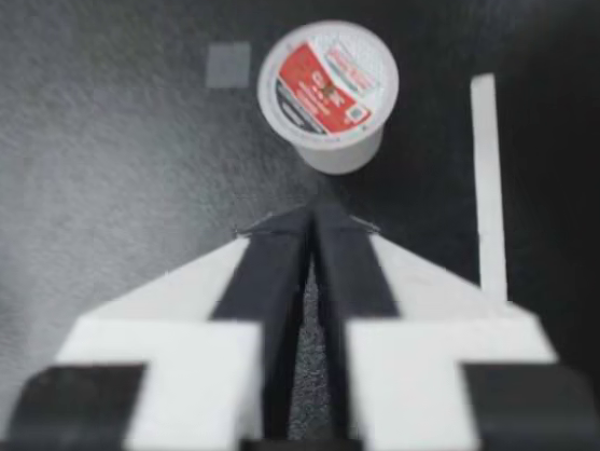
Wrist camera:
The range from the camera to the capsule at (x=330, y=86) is 24.7 centimetres.
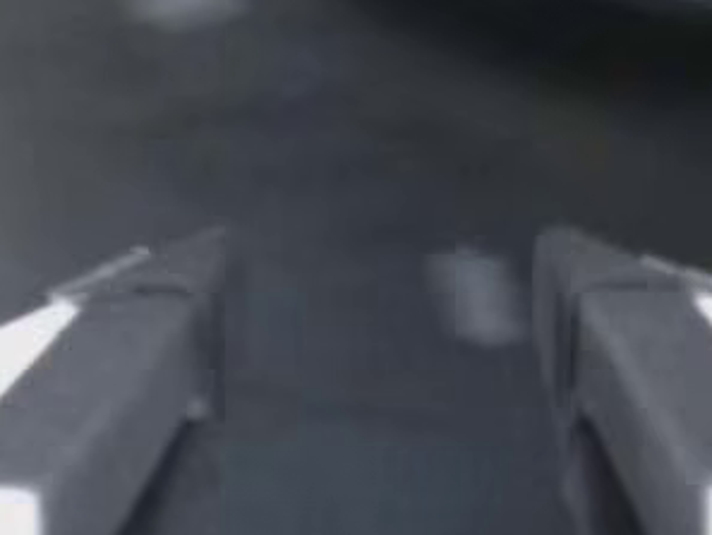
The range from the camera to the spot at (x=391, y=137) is 34.2 centimetres.
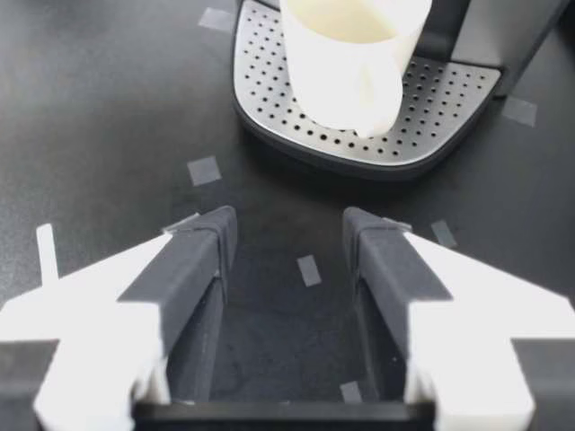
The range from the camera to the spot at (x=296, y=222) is 36.9 centimetres.
